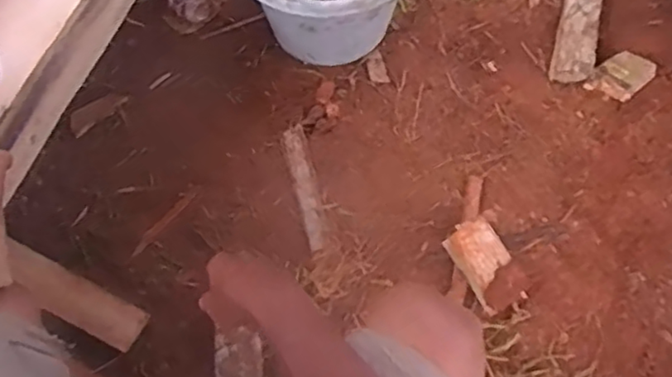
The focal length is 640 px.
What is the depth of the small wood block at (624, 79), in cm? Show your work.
Opposite edges: (583, 87), (656, 66)
Actual size ≈ 11.3 cm
Size in the image = sqrt((656 - 583)^2 + (87 - 66)^2) = 76 px
Distance = focal length * actual size / size in the image = 640 * 11.3 / 76 = 95.2 cm
